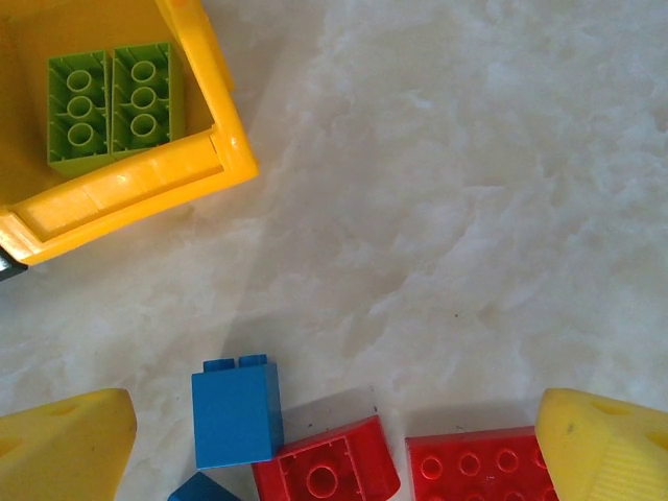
Question: Camera-to-spot at pixel 655,365 range, in inches? No need to be exact.
Answer: 8

Question: Camera-to-spot at pixel 362,261 range, in inches? No need to be exact.
Answer: 9

Question: Camera-to-spot at pixel 106,16 range, in inches? No need to be exact.
Answer: 10

